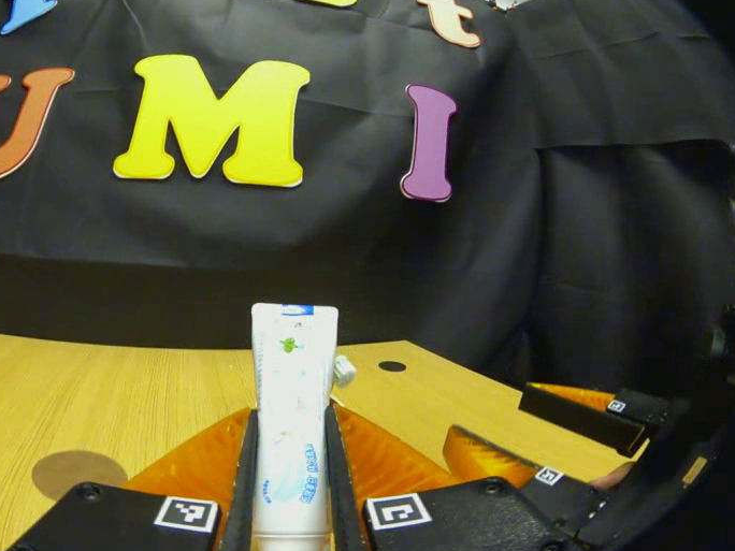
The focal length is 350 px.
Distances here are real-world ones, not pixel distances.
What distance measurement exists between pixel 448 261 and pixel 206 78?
0.680 m

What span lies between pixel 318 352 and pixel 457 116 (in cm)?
80.4

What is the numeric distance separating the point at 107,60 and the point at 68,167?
0.263 metres

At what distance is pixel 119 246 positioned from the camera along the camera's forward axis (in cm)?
45.0

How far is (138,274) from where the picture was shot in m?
0.471

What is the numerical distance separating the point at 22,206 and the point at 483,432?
32.00 inches

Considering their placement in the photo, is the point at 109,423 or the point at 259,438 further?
the point at 109,423

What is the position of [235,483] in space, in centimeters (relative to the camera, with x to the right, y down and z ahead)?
(-3.4, 7.1, 7.8)

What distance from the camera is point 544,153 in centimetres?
85.0

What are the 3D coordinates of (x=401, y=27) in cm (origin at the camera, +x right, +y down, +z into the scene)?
(13.5, -71.1, 66.5)

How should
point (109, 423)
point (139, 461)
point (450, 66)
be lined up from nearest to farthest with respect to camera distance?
point (139, 461) → point (109, 423) → point (450, 66)

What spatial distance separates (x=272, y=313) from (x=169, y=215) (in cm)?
46.1

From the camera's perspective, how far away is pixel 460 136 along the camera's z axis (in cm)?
75.6

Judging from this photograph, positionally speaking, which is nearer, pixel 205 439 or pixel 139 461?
pixel 205 439

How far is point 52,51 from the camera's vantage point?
12.02 inches

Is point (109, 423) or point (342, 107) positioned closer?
point (109, 423)

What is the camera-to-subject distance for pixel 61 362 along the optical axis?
348 millimetres

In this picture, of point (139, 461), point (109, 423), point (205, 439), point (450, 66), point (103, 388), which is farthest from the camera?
point (450, 66)

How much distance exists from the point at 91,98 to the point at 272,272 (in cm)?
51.5

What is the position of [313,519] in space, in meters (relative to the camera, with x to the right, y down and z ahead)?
(-0.012, 0.096, 0.090)

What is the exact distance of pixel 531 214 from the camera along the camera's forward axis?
2.876 ft

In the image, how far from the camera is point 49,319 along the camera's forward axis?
1.288 feet

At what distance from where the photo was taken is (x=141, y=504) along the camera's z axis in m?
0.052
